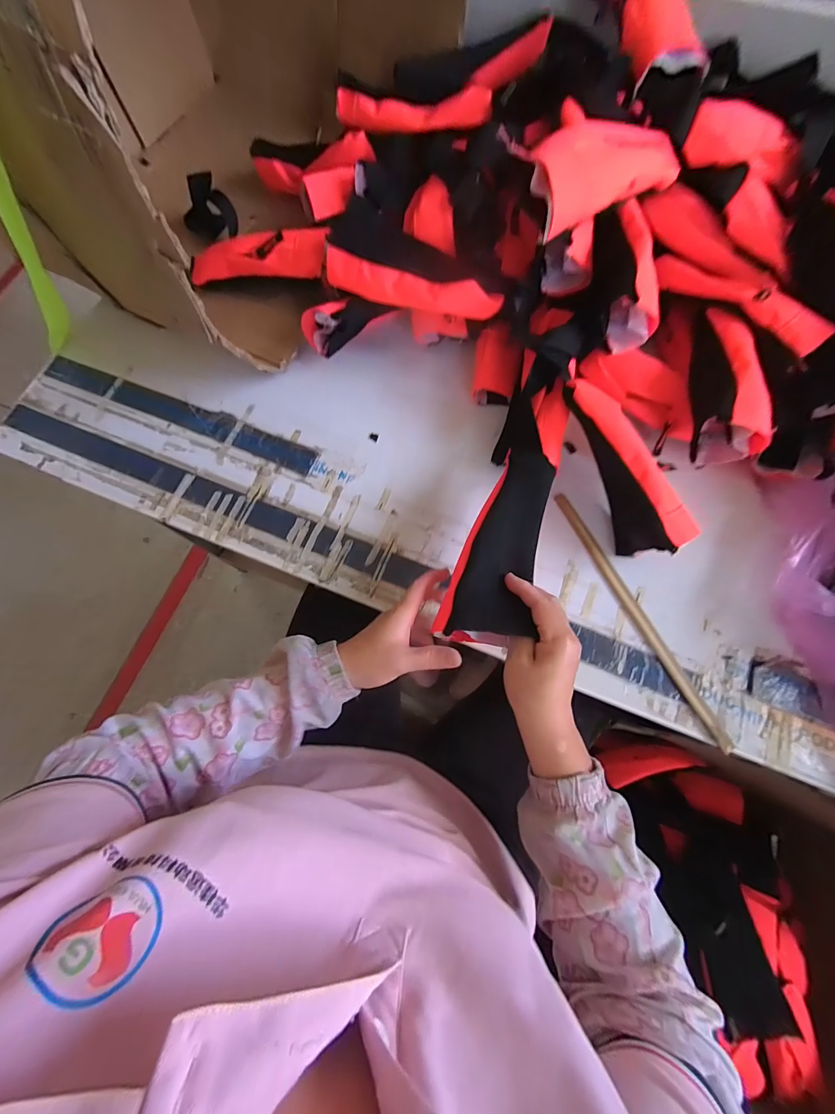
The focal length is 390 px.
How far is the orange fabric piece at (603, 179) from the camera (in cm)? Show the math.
Opposite edges: (533, 194), (664, 134)
True size ≈ 15.5 cm
Apparent size = √((664 − 533)² + (194 − 134)²) = 144 px
Distance from the camera = focal length × true size ÷ apparent size = 390 × 15.5 ÷ 144 = 42.0 cm
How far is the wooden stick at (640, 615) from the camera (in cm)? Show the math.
Opposite edges: (555, 496), (729, 754)
True size ≈ 37.8 cm
Apparent size = √((729 − 555)² + (754 − 496)²) = 311 px
Distance from the camera = focal length × true size ÷ apparent size = 390 × 37.8 ÷ 311 = 47.4 cm
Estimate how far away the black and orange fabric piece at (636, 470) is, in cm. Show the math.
Opposite edges: (578, 378), (637, 553)
True size ≈ 22.1 cm
Apparent size = √((637 − 578)² + (553 − 378)²) = 185 px
Distance from the camera = focal length × true size ÷ apparent size = 390 × 22.1 ÷ 185 = 46.6 cm
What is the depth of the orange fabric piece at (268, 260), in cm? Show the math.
Opposite edges: (192, 261), (325, 253)
True size ≈ 19.4 cm
Apparent size = √((325 − 192)² + (261 − 253)²) = 133 px
Distance from the camera = focal length × true size ÷ apparent size = 390 × 19.4 ÷ 133 = 56.9 cm
